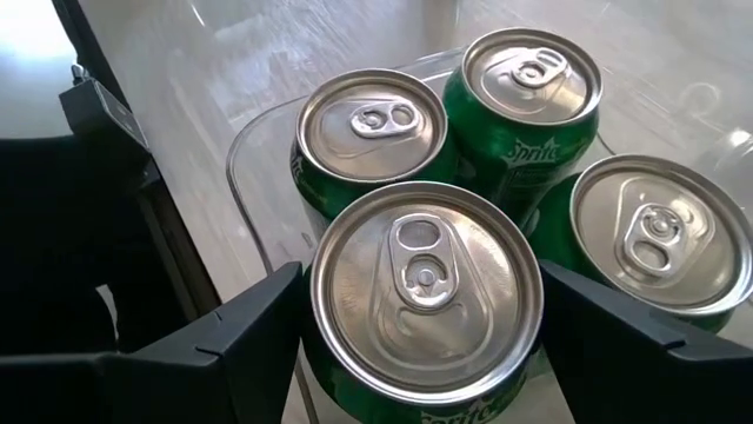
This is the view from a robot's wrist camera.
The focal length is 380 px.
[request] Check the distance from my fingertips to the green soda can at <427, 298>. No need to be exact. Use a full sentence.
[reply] From the end effector fingertips to the green soda can at <427, 298> it is 1 in.
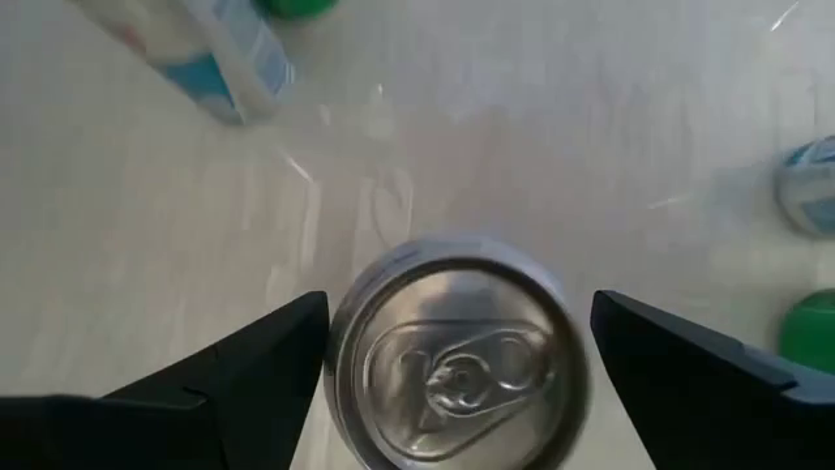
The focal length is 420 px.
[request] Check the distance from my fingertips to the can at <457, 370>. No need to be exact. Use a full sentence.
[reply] From the end effector fingertips to the can at <457, 370> it is 1 in.
